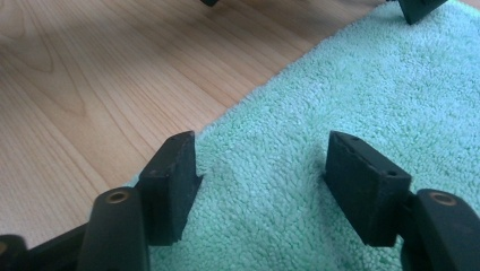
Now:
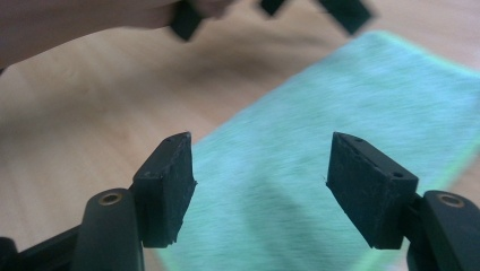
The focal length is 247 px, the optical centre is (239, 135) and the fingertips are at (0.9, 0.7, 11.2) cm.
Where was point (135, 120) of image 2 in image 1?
[99, 89]
